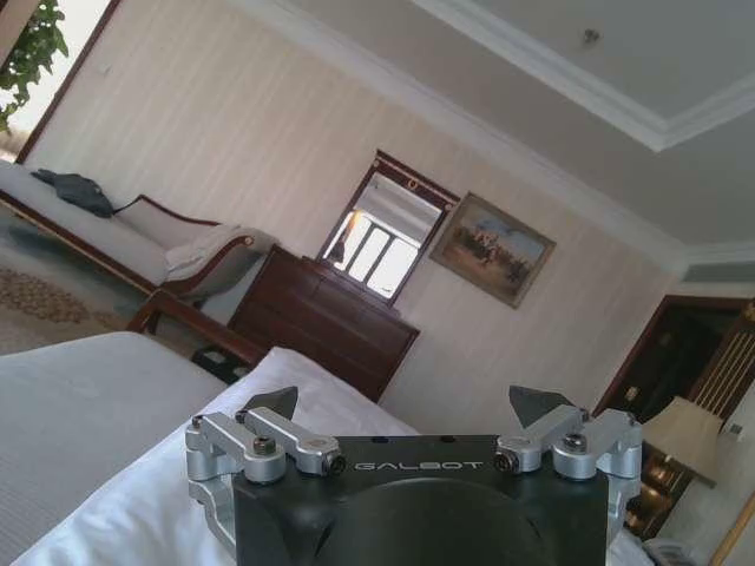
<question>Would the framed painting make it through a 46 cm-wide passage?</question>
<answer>No</answer>
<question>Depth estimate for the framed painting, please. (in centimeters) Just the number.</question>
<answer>365</answer>
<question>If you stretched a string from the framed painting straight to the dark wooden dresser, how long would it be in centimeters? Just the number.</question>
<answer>150</answer>
